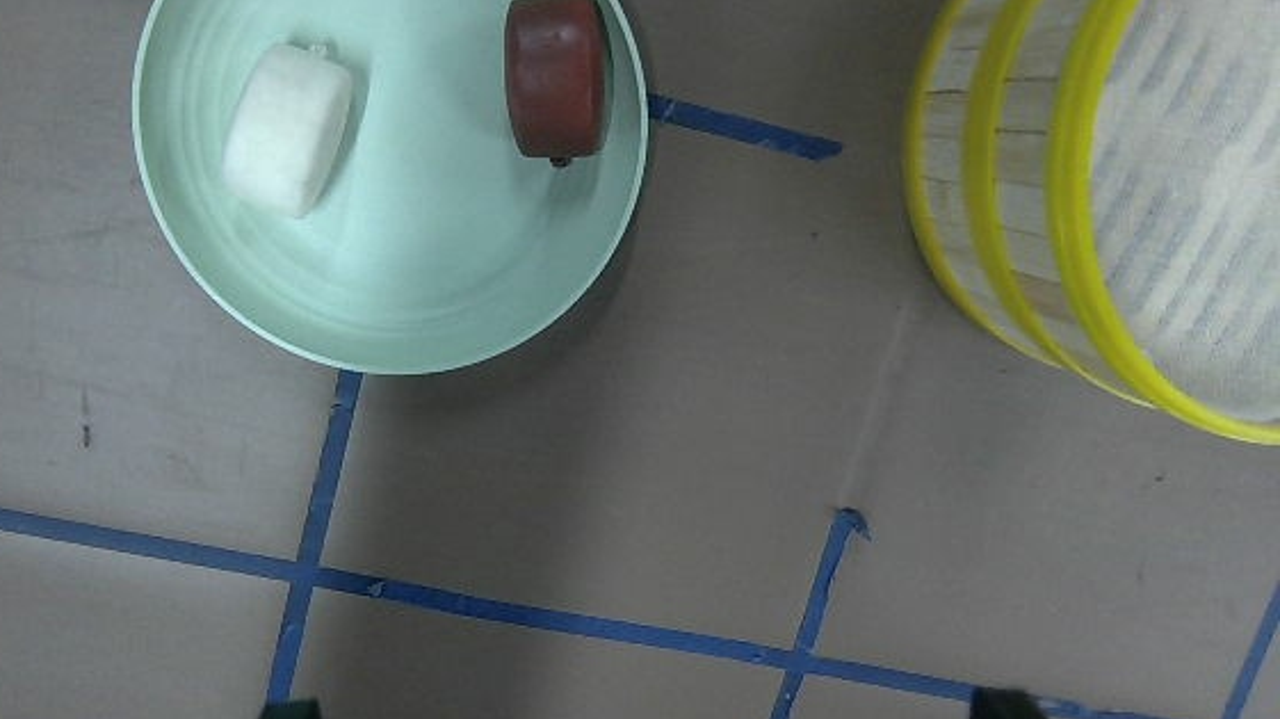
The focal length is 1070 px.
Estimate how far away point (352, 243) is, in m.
0.449
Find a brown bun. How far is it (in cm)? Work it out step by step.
Pixel: (562, 76)
Opposite edges: (505, 79), (603, 79)
Size in pixels = 603 - 505 = 98 px
Actual size: about 3.7 cm
Distance = focal length * actual size / size in pixels = 1070 * 3.7 / 98 = 40.4 cm
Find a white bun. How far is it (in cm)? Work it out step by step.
Pixel: (293, 128)
Opposite edges: (261, 209), (315, 47)
Size in pixels = sqrt((315 - 261)^2 + (209 - 47)^2) = 171 px
Actual size: about 6.6 cm
Distance = focal length * actual size / size in pixels = 1070 * 6.6 / 171 = 41.3 cm
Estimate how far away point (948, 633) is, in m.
0.548
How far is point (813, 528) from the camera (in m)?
0.522
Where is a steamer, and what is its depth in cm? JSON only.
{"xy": [1066, 112], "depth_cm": 34.9}
